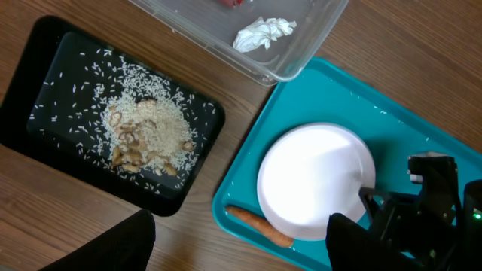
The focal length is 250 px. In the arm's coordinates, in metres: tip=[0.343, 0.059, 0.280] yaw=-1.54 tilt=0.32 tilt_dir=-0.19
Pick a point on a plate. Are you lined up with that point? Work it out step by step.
Plate: at (317, 168)
Going straight down, the gripper lands at: (227, 132)
Error right in the image ≈ 0.139 m
Error up in the image ≈ -0.056 m
Image right, in the arm's axes = (cos(yaw), sin(yaw)) = (cos(-1.54), sin(-1.54)) = (0.031, -1.000)
Image up, in the arm's axes = (-sin(yaw), cos(yaw)) = (1.000, 0.031)
Move = error right × image right + error up × image up = 0.139 × (0.031, -1.000) + (-0.056) × (1.000, 0.031) = (-0.052, -0.141) m
Goal = tip + move = (0.343, 0.059) + (-0.052, -0.141) = (0.291, -0.082) m
Length of the move = √((-0.052)² + (-0.141)²) = 0.150 m
Lined up (within 0.02 m)? 0.150 ≥ 0.02, so no
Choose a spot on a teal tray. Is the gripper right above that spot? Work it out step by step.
Teal tray: at (325, 97)
Going straight down, the gripper lands at: (227, 132)
Error right in the image ≈ 0.150 m
Error up in the image ≈ 0.054 m
Image right, in the arm's axes = (cos(yaw), sin(yaw)) = (cos(-1.54), sin(-1.54)) = (0.031, -1.000)
Image up, in the arm's axes = (-sin(yaw), cos(yaw)) = (1.000, 0.031)
Move = error right × image right + error up × image up = 0.150 × (0.031, -1.000) + 0.054 × (1.000, 0.031) = (0.059, -0.148) m
Goal = tip + move = (0.343, 0.059) + (0.059, -0.148) = (0.402, -0.089) m
Length of the move = √(0.059² + (-0.148)²) = 0.159 m
Lined up (within 0.02 m)? 0.159 ≥ 0.02, so no
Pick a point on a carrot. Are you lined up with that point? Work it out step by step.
Carrot: at (260, 224)
Going straight down, the gripper lands at: (227, 132)
Error right in the image ≈ 0.051 m
Error up in the image ≈ -0.144 m
Image right, in the arm's axes = (cos(yaw), sin(yaw)) = (cos(-1.54), sin(-1.54)) = (0.031, -1.000)
Image up, in the arm's axes = (-sin(yaw), cos(yaw)) = (1.000, 0.031)
Move = error right × image right + error up × image up = 0.051 × (0.031, -1.000) + (-0.144) × (1.000, 0.031) = (-0.142, -0.055) m
Goal = tip + move = (0.343, 0.059) + (-0.142, -0.055) = (0.201, 0.004) m
Length of the move = √((-0.142)² + (-0.055)²) = 0.152 m
Lined up (within 0.02 m)? 0.152 ≥ 0.02, so no
